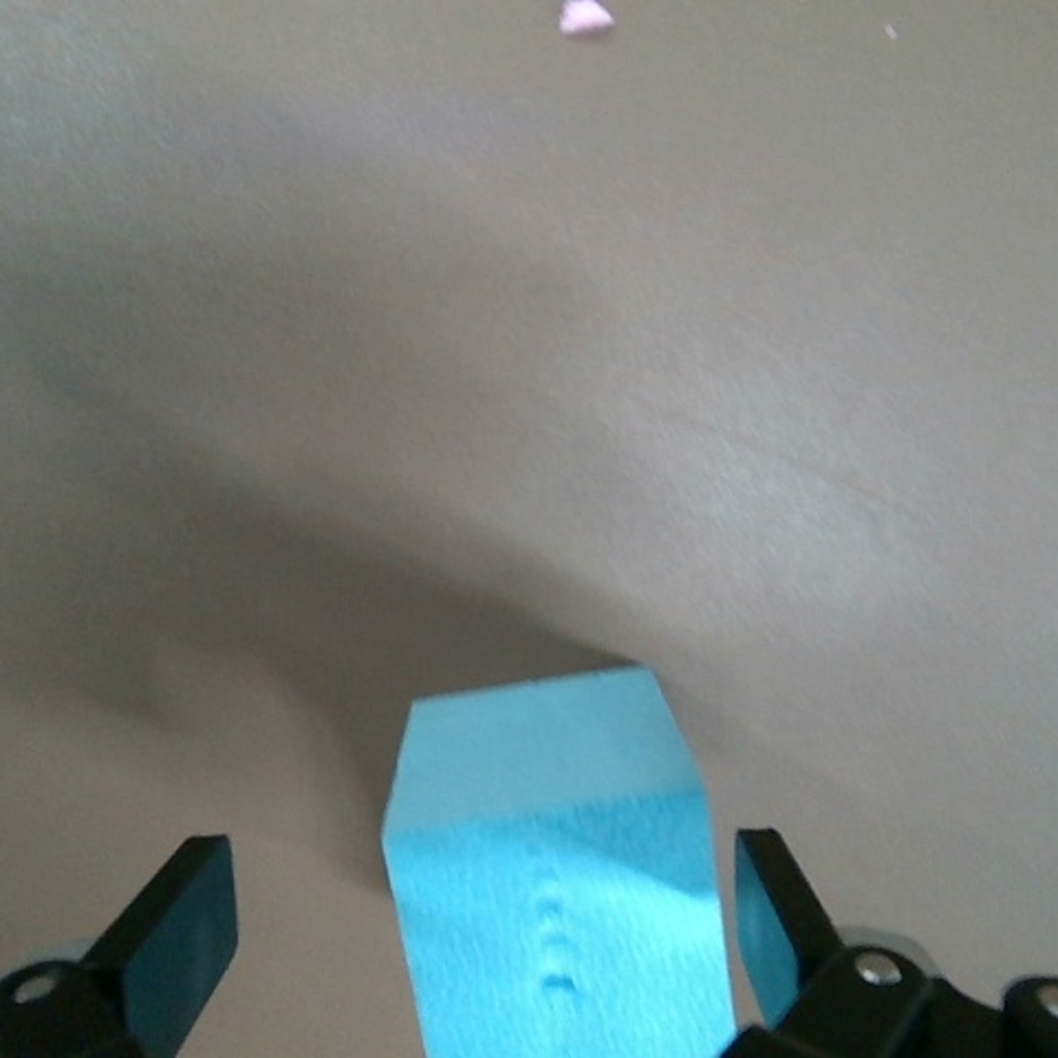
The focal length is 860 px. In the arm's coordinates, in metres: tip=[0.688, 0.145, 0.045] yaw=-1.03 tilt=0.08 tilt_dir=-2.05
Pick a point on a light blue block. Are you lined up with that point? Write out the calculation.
Light blue block: at (545, 849)
Spot straight below the gripper: (486, 842)
Gap right in the image ≈ 0.010 m
Gap up in the image ≈ 0.005 m
Image right, in the arm's axes = (cos(yaw), sin(yaw)) = (cos(-1.03), sin(-1.03)) = (0.515, -0.857)
Image up, in the arm's axes = (-sin(yaw), cos(yaw)) = (0.857, 0.515)
Move = gap right * image right + gap up * image up = 0.010 * (0.515, -0.857) + 0.005 * (0.857, 0.515) = (0.009, -0.006) m
New position = tip + move = (0.688, 0.145) + (0.009, -0.006) = (0.697, 0.139) m
Distance to move = sqrt(0.009^2 + (-0.006)^2) = 0.011 m
Lined up (within 0.02 m)? 0.011 < 0.02, so yes
